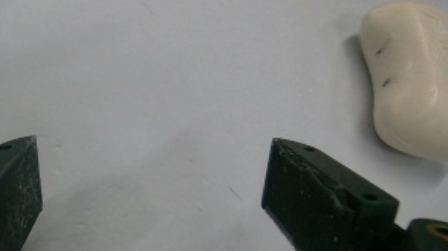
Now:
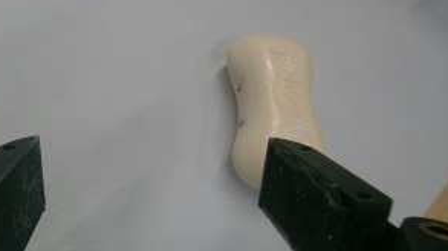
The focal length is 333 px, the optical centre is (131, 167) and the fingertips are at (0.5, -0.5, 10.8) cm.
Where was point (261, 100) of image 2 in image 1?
[414, 58]
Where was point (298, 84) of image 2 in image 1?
out of view
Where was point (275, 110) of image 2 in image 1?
[434, 68]
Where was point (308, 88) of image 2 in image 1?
out of view
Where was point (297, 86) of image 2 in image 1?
out of view
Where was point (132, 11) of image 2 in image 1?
out of view
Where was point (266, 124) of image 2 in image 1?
[425, 81]
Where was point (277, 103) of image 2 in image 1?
[434, 61]
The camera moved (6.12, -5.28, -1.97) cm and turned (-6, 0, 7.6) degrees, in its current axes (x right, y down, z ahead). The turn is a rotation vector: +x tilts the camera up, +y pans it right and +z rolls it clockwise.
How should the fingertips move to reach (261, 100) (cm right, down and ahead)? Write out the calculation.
In image 1: (414, 58)
Lens distortion: small
Without the rotation = (414, 58) rotated by (6, 0, -7.6) degrees = (407, -21)
Shift in x = 407 - 261 = 146 px
Pixels from centre = 407 - 131 = 276 px
Depth = (focal length × move right - pixels from centre × move ahead) / shift = (333 × 6.12 - 276 × (-1.97)) / 146 = (2037.96 - (-543.72)) / 146 = 2581.68 / 146 = 17.7 cm
Right of the camera = (x - centre x) × depth / focal length = (261 - 131) × 17.7 / 333 = 6.9 cm
Down from the camera = (y - centre y) × depth / focal length = (100 - 167) × 17.7 / 333 = -3.6 cm
Offset = (right, down, depth) - fingertips = (6.9, -3.6, 17.7) - (0.5, -0.5, 10.8) = (6.4, -3.1, 6.9) cm
Would the fingertips close on that exact spot? no
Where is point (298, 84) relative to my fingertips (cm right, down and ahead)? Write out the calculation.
In image 1: out of view, so can't triangulate
Depth ≈ 17.6 cm
Right of the camera = (x - centre x) × depth / focal length = (298 - 131) × 17.6 / 333 = 8.8 cm
Down from the camera = (y - centre y) × depth / focal length = (84 - 167) × 17.6 / 333 = -4.4 cm
Offset = (right, down, depth) - fingertips = (8.8, -4.4, 17.6) - (0.5, -0.5, 10.8) = (8.3, -3.9, 6.8) cm
Would the fingertips close on that exact spot? no
